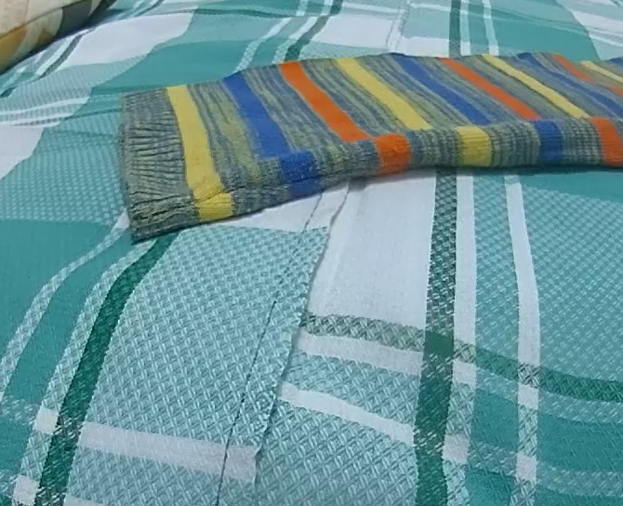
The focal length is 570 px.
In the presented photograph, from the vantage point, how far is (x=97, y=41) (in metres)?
0.35

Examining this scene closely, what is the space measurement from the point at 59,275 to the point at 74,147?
87 millimetres

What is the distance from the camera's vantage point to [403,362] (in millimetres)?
113

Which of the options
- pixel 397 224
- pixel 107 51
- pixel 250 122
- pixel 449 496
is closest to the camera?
pixel 449 496

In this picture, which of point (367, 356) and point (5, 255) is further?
point (5, 255)

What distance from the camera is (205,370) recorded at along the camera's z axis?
0.11m

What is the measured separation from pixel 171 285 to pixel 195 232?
2.4cm

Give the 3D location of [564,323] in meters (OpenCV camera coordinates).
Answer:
(0.058, 0.014, 0.122)

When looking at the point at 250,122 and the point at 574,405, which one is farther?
the point at 250,122

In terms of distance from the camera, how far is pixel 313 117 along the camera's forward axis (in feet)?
0.66

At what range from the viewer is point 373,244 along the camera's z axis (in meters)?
0.14

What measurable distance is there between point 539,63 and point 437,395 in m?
0.23

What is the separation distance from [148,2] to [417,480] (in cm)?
49.4

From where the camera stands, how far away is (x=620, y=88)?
0.25 m

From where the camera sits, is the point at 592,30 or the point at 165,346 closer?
the point at 165,346

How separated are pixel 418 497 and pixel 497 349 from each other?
0.04 m

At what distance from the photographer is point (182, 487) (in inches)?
3.58

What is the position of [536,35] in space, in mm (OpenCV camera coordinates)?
(139, -142, 324)

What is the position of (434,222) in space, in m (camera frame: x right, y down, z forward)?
(0.033, -0.009, 0.153)

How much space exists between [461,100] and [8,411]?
0.608 ft

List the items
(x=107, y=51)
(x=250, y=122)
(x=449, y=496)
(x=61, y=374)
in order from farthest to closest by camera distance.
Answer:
(x=107, y=51) → (x=250, y=122) → (x=61, y=374) → (x=449, y=496)

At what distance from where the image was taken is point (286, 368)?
11.2 centimetres

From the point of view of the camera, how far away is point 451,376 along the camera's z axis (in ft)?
0.36
